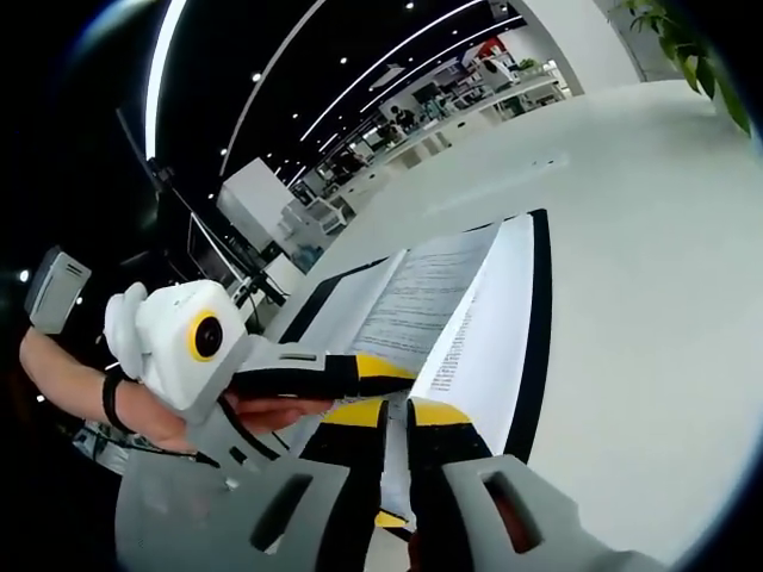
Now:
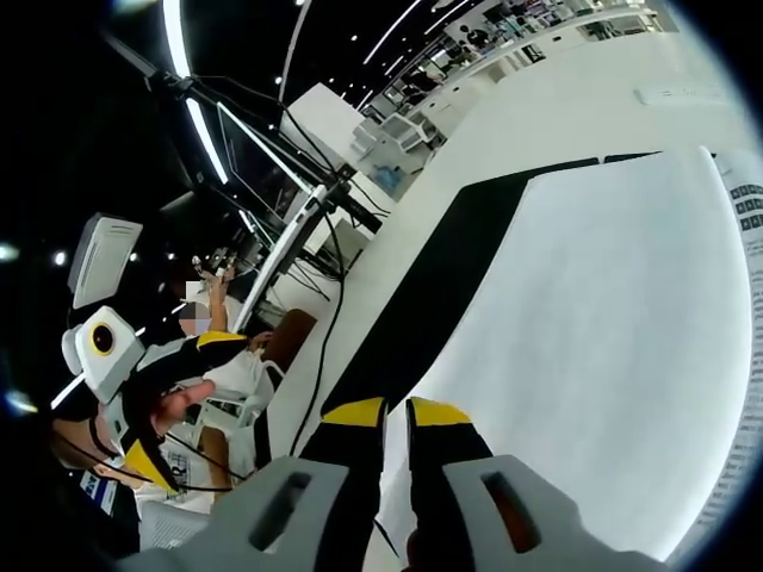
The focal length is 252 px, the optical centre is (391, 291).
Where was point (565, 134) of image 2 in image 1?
[371, 247]
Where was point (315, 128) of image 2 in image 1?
[248, 203]
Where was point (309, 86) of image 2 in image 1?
[248, 160]
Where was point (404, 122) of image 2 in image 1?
[326, 206]
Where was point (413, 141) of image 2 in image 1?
[333, 223]
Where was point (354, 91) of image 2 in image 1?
[288, 166]
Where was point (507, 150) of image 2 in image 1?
[347, 258]
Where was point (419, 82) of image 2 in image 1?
[346, 164]
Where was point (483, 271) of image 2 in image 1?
[311, 322]
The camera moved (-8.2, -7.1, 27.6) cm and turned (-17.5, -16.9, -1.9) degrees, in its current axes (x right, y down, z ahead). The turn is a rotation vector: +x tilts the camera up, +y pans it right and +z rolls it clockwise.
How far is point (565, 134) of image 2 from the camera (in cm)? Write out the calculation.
In image 1: (371, 247)
Lens distortion: too large to triangulate
Depth by eye ~ 18.8 cm
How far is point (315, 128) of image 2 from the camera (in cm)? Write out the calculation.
In image 1: (248, 203)
Lens distortion: too large to triangulate
Depth by eye ~ 340.5 cm
